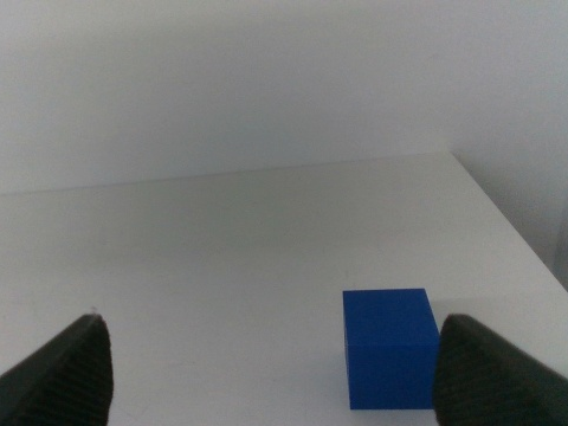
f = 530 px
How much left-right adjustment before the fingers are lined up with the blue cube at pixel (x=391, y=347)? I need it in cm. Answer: I'd say 7.1cm to the right.
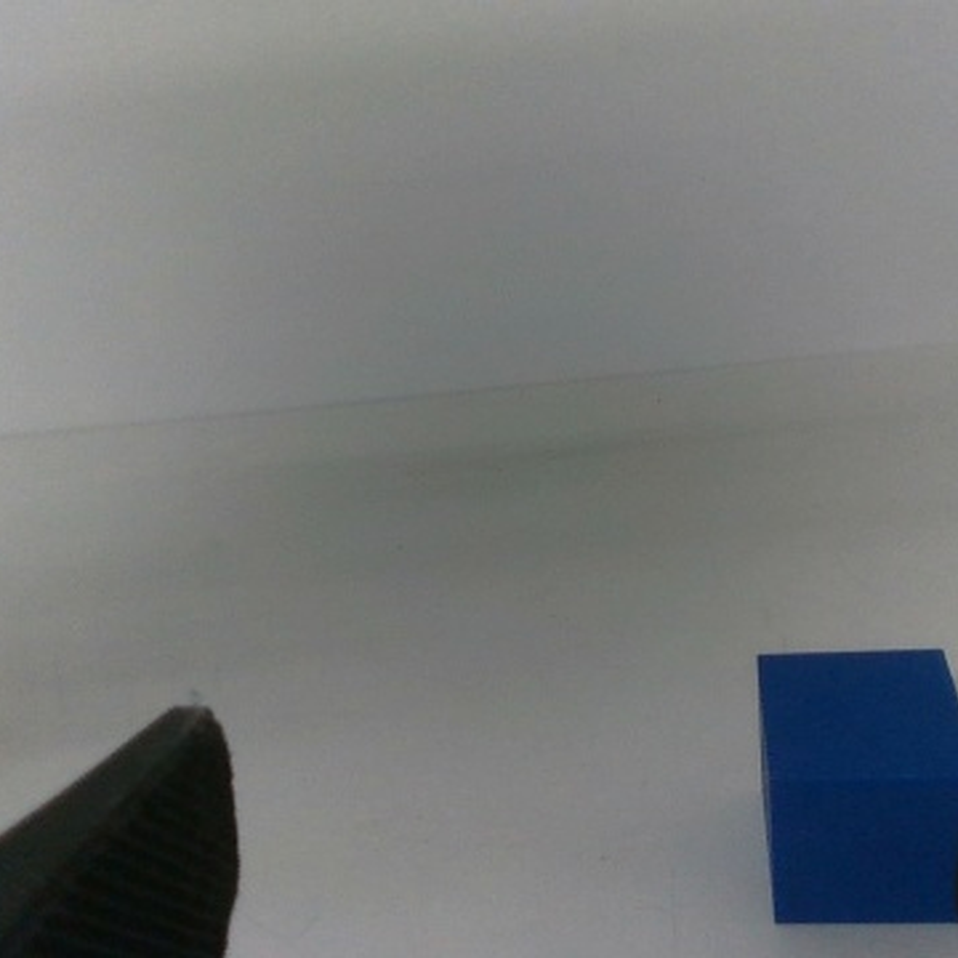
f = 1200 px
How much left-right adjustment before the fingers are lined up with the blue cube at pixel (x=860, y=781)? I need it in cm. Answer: I'd say 7.0cm to the right.
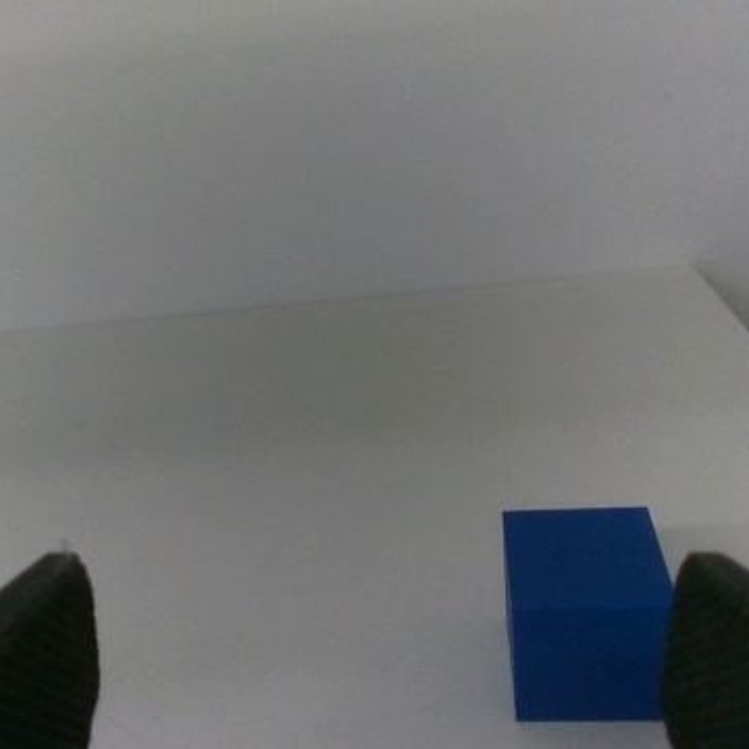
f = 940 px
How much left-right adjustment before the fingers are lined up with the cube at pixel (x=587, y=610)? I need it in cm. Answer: I'd say 7.1cm to the right.
